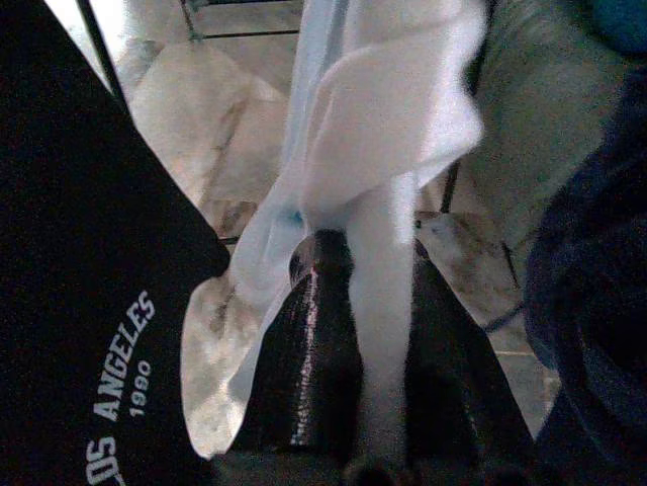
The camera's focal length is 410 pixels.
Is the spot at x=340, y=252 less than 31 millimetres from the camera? no
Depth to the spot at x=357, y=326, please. approximately 61 millimetres
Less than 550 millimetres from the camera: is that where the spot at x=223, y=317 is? no
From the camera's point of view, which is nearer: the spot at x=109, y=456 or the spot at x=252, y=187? the spot at x=109, y=456
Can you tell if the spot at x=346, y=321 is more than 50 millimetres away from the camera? yes
